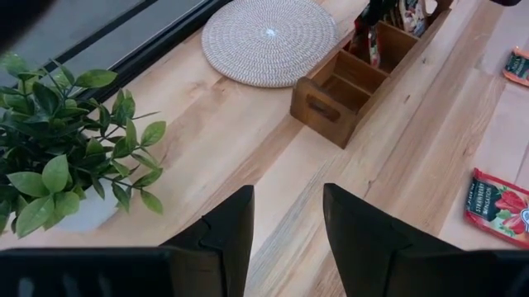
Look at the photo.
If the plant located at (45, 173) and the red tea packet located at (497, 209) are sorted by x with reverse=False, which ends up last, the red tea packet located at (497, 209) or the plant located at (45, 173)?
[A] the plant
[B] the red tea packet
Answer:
B
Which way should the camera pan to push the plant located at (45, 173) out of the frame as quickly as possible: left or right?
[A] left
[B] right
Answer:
B
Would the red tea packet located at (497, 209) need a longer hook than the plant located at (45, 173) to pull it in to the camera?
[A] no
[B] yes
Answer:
B
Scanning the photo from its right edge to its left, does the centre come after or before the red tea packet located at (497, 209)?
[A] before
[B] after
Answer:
B
